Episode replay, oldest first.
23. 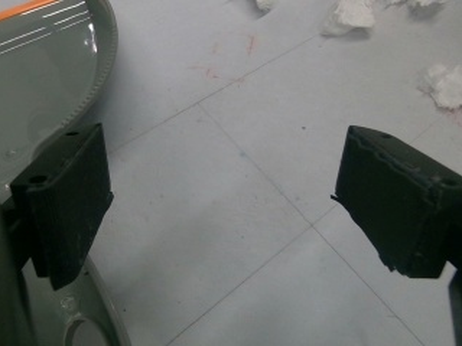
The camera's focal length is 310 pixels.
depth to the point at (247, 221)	151 mm
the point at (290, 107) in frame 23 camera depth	187 mm
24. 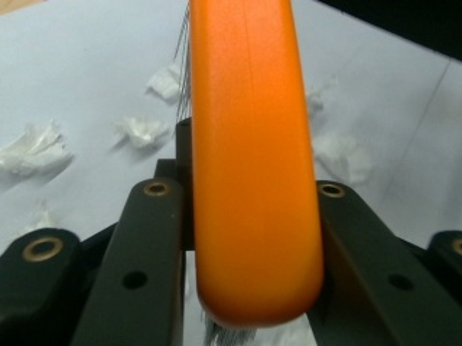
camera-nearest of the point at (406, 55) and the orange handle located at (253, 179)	the orange handle located at (253, 179)
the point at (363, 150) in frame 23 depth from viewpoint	95 mm
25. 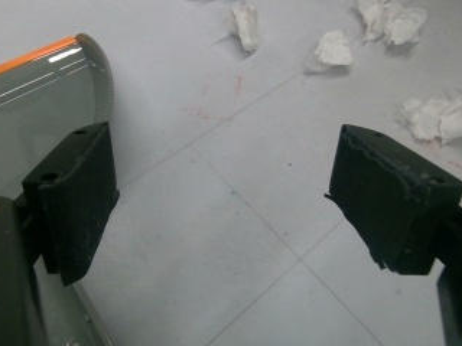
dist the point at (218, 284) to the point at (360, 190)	87 mm
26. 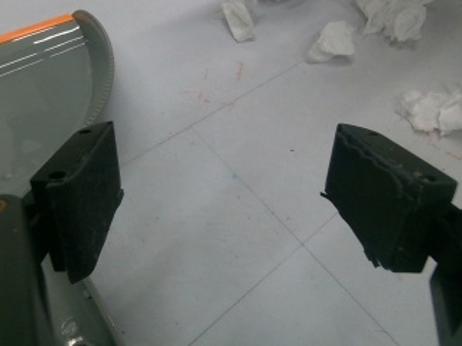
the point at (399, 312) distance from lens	149 mm
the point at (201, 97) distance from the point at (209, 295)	122 mm
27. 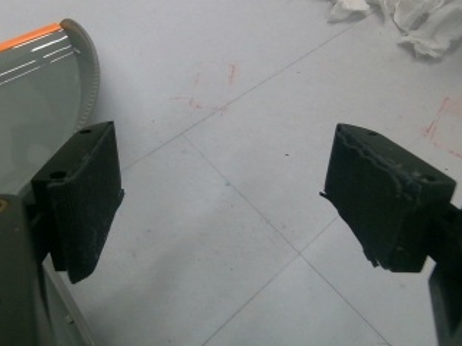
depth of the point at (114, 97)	194 mm
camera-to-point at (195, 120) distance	191 mm
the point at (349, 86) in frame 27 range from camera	215 mm
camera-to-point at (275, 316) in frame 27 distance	138 mm
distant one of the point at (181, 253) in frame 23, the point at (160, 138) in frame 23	the point at (160, 138) in frame 23
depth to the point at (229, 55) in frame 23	203 mm
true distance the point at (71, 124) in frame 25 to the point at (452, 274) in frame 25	203 mm
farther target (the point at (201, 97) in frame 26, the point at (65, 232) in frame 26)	the point at (201, 97) in frame 26
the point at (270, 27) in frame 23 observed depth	218 mm
